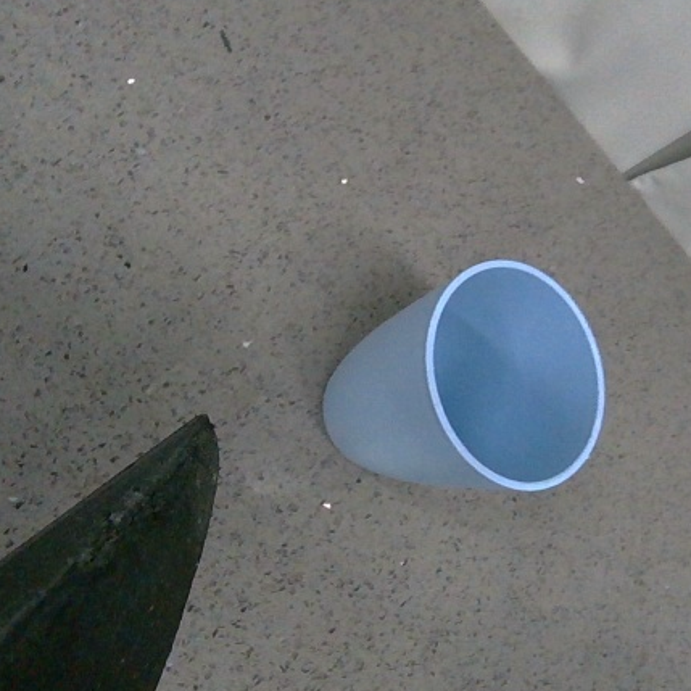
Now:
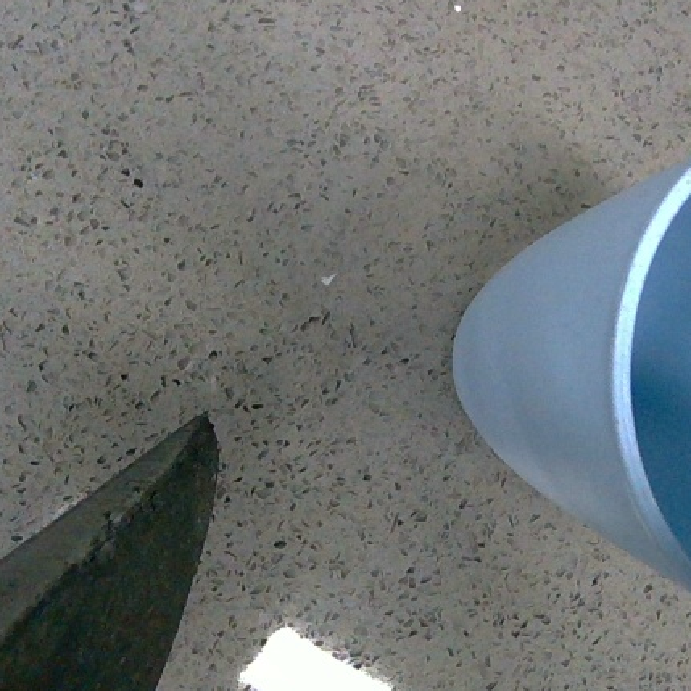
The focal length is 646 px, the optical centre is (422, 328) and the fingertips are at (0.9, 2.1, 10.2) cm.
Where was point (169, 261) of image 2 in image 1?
[143, 319]
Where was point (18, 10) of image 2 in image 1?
[60, 141]
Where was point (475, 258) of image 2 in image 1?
[343, 341]
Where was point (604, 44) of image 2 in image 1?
[433, 216]
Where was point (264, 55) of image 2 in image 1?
[219, 194]
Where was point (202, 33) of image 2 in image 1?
[180, 173]
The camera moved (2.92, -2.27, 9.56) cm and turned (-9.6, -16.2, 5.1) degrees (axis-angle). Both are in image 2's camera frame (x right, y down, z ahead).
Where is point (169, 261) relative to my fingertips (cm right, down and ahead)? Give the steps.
Match in image 1: (143, 319)
Lens distortion: small
Corrected for the turn = (143, 319) rotated by (9.6, 16.2, -5.1) degrees = (334, 229)
Parallax in x = 334 - 169 = 165 px
Pixels from centre = 334 - 422 = -88 px
Depth = (focal length * move right - pixels from centre * move ahead) / parallax = (646 * 2.92 - (-88) * 9.56) / 165 = (1886.32 - (-841.28)) / 165 = 2727.6 / 165 = 16.5 cm
Right of the camera = (x - centre x) * depth / focal length = (169 - 422) * 16.5 / 646 = -6.5 cm
Down from the camera = (y - centre y) * depth / focal length = (261 - 328) * 16.5 / 646 = -1.7 cm
From the fingertips = (right, down, depth) - fingertips = (-6.5, -1.7, 16.5) - (0.9, 2.1, 10.2) = (-7.4, -3.8, 6.3) cm
Would closing now pinch that exact spot? no
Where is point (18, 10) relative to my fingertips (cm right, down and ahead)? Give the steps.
Match in image 1: (60, 141)
Lens distortion: small
Corrected for the turn = (60, 141) rotated by (9.6, 16.2, -5.1) degrees = (241, 69)
Parallax in x = 241 - 18 = 223 px
Pixels from centre = 241 - 422 = -181 px
Depth = (focal length * move right - pixels from centre * move ahead) / parallax = (646 * 2.92 - (-181) * 9.56) / 223 = (1886.32 - (-1730.36)) / 223 = 3616.68 / 223 = 16.2 cm
Right of the camera: about -10.3 cm
Down from the camera: about -8.1 cm
From the fingertips = (right, down, depth) - fingertips = (-10.3, -8.1, 16.2) - (0.9, 2.1, 10.2) = (-11.2, -10.2, 6.0) cm
Would closing now pinch that exact spot? no
